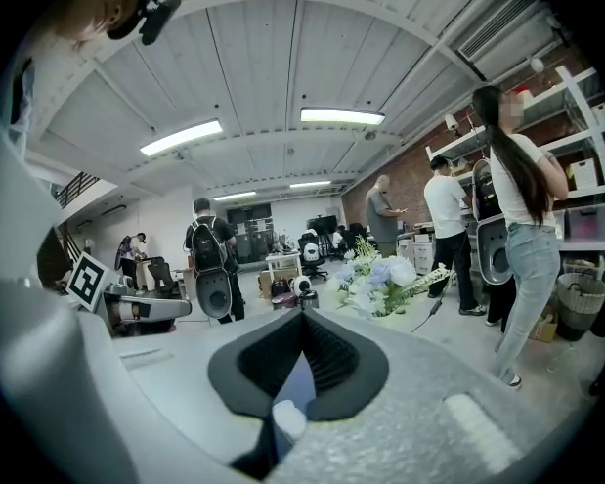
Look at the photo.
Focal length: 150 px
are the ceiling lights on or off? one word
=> On
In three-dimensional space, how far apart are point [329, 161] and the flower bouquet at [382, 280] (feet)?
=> 13.3
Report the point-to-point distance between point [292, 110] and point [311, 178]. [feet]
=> 8.6
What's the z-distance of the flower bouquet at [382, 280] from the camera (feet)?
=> 0.7
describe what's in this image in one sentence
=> A fisheye view over a gripper with black finger pads shows several people standing around a busy workspace, with a bunch of pale blue and white flowers in front of them.
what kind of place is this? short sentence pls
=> It's an indoor workshop or office-like space with a white ceiling and a brick wall.
